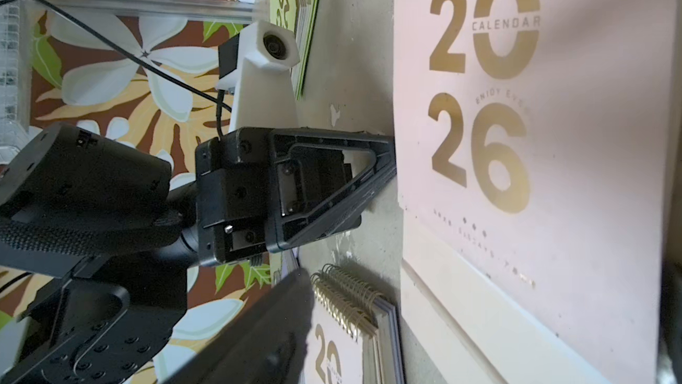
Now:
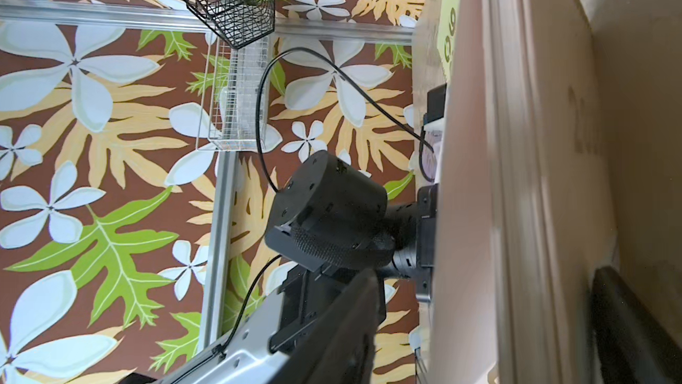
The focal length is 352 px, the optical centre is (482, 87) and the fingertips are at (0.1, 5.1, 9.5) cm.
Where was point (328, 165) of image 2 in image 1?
[59, 139]
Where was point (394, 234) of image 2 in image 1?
[182, 210]
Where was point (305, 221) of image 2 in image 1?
[20, 211]
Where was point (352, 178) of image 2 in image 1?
[106, 154]
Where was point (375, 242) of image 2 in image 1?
[155, 223]
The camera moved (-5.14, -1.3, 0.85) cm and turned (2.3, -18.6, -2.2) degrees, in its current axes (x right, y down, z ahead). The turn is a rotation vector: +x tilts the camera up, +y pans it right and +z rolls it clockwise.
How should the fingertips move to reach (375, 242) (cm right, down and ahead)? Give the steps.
In image 1: (155, 223)
Lens distortion: small
Without the rotation = (155, 223) rotated by (-2.3, 18.6, 2.2) degrees = (316, 202)
Disparity in x = 316 - 375 = -59 px
Pixels from centre = 316 - 482 = -166 px
Depth = (focal length * move right - pixels from centre * move ahead) / disparity = (352 * (-5.14) - (-166) * 0.85) / (-59) = (-1809.28 - (-141.1)) / (-59) = -1668.18 / (-59) = 28.3 cm
Right of the camera: about -8.7 cm
Down from the camera: about 11.6 cm
From the fingertips = (right, down, depth) - fingertips = (-8.7, 11.6, 28.3) - (0.1, 5.1, 9.5) = (-8.8, 6.5, 18.8) cm
Between the fingers? no
